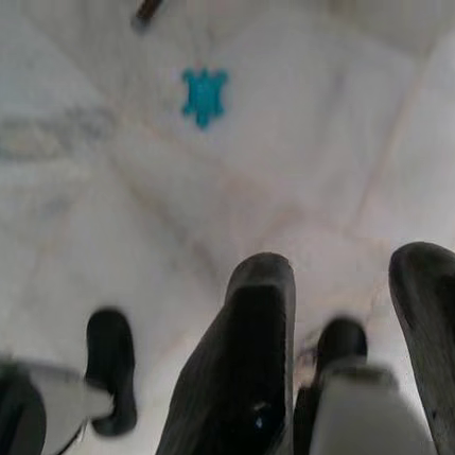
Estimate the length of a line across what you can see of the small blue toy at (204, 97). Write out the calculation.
True size ≈ 9.3 cm
Edges: (203, 128), (205, 69)
Apparent size = √((205 − 203)² + (128 − 69)²) = 59 px
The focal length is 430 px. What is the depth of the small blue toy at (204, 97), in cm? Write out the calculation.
Depth = focal length × true size / apparent size = 430 × 9.3 / 59 = 67.8 cm
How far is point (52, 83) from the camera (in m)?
0.696
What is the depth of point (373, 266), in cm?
63.8
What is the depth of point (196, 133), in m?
0.667
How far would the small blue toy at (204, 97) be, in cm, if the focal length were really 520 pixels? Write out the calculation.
Depth = focal length × true size / apparent size = 520 × 9.3 / 59 = 82.0 cm
